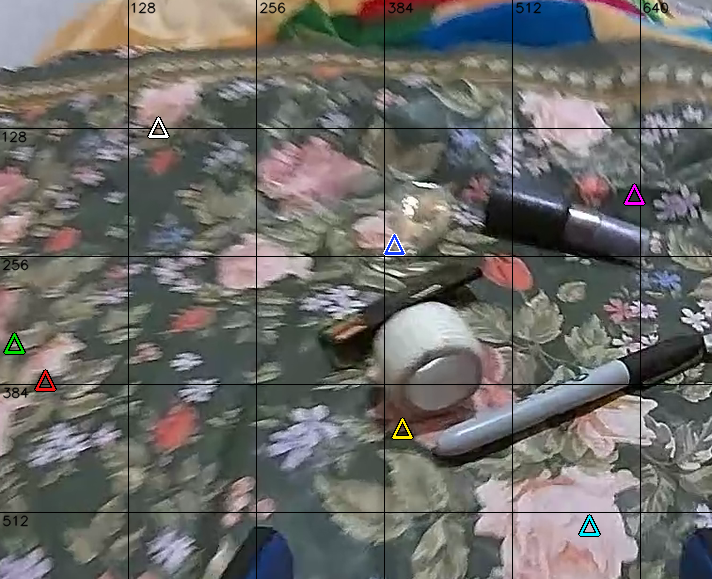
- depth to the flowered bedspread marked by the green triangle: 26.8 centimetres
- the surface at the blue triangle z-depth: 28.9 centimetres
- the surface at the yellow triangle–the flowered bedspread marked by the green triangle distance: 21.2 centimetres
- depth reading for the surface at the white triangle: 37.4 centimetres
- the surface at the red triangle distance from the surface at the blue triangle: 18.6 centimetres
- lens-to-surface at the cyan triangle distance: 16.8 centimetres
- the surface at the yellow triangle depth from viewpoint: 20.6 centimetres
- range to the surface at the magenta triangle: 29.3 centimetres
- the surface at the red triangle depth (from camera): 25.1 centimetres
